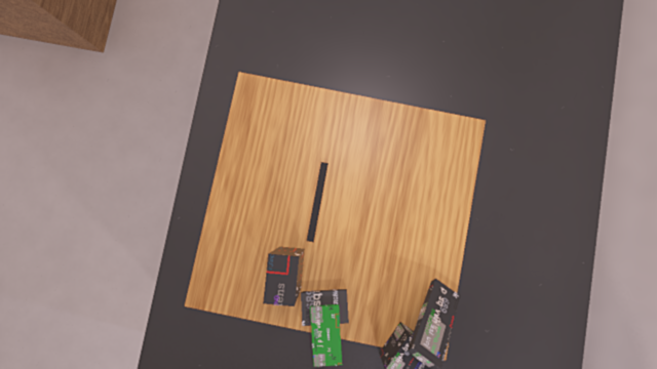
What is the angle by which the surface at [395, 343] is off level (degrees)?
89
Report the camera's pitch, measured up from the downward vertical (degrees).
5
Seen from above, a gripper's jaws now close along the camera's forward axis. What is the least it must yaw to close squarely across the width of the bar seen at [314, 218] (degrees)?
80
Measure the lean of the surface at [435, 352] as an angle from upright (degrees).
52
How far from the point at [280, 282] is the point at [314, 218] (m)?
0.143
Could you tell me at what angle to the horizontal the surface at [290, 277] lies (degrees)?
0
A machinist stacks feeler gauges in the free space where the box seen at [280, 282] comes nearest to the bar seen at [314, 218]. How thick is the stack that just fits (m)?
0.013
